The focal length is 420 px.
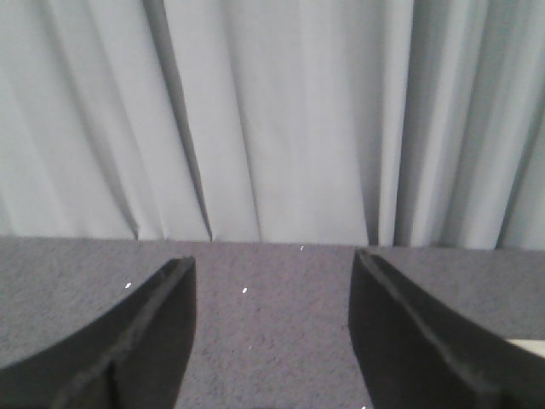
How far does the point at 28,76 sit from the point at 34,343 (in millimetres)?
376

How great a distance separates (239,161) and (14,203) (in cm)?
42.5

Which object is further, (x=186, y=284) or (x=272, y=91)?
(x=272, y=91)

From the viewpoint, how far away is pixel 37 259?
0.727m

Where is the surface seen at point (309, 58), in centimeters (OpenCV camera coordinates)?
(5.0, -17.4, 57.4)

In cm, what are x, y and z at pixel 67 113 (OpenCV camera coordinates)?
(-31.3, -10.9, 64.1)

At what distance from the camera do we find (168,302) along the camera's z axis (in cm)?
9.1

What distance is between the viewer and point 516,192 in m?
0.700

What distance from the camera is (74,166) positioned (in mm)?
691

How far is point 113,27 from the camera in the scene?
21.94 inches

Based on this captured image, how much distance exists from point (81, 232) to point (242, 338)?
387mm

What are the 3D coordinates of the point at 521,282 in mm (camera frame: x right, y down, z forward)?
(381, 148, 645)

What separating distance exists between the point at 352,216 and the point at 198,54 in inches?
14.00

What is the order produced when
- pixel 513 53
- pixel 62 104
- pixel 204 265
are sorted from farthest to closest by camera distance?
pixel 204 265 → pixel 62 104 → pixel 513 53

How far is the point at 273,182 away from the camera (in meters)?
0.690

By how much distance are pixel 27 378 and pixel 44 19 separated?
2.093ft

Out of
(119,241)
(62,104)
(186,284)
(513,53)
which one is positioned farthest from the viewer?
(119,241)

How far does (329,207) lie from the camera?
70.0 cm

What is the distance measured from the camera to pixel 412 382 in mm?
80

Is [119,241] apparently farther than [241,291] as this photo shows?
Yes

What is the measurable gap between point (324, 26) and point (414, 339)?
526 millimetres

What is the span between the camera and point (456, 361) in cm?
6.7

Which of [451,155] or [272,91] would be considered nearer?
[272,91]
